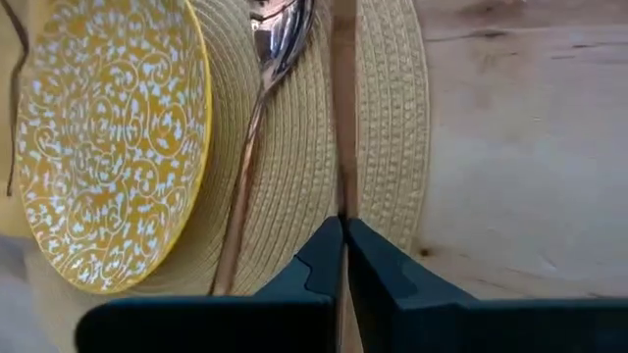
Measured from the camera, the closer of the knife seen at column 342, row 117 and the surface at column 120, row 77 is the knife seen at column 342, row 117.
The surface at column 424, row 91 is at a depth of 13 cm.
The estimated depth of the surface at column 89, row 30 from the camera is 23 cm.
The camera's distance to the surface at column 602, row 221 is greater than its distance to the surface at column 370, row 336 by 3 cm.
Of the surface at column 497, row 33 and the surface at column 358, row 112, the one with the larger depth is the surface at column 358, row 112.
